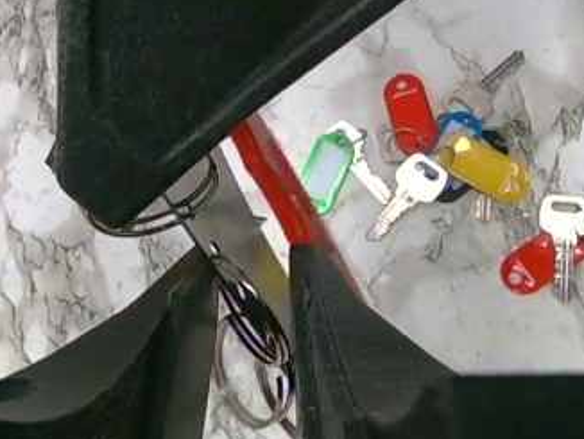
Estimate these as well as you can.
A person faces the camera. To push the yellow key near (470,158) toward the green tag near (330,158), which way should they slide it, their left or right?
right
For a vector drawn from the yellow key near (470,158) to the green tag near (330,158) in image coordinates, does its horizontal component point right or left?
left
